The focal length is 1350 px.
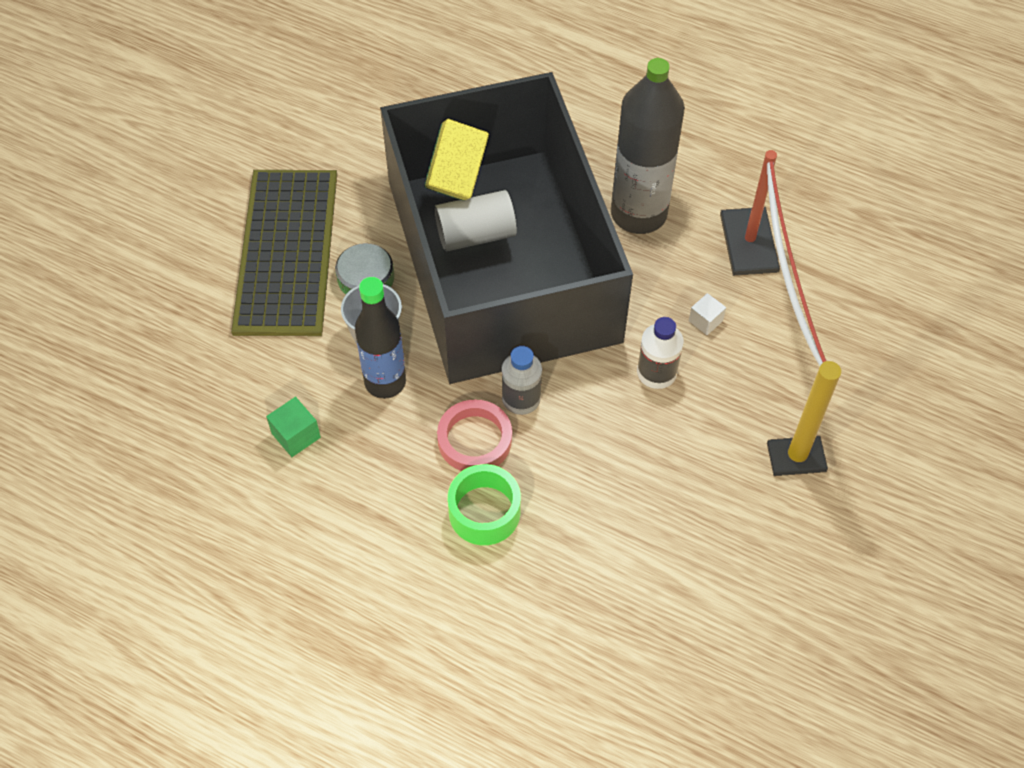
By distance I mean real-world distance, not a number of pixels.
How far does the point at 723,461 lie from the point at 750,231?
0.371 m

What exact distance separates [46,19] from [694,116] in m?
1.099

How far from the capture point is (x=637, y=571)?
1.770 metres

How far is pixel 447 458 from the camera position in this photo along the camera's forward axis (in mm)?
1840

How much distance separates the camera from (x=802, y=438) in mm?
1784

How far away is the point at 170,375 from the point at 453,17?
80.7cm

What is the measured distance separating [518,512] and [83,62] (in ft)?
3.605

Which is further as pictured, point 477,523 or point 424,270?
point 424,270

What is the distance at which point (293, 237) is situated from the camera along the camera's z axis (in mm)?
2028

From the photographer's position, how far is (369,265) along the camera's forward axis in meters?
1.980

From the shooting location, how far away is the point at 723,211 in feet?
6.752

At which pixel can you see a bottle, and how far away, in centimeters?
[521,381], 182.2 centimeters

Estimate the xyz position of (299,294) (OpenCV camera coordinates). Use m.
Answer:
(-0.310, -0.130, 1.975)

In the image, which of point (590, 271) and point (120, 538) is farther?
point (590, 271)

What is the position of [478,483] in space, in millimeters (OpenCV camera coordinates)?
(-45, 134, 1821)

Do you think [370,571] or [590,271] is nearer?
[370,571]

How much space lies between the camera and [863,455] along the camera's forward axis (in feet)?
6.101

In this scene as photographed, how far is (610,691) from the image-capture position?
1687 millimetres
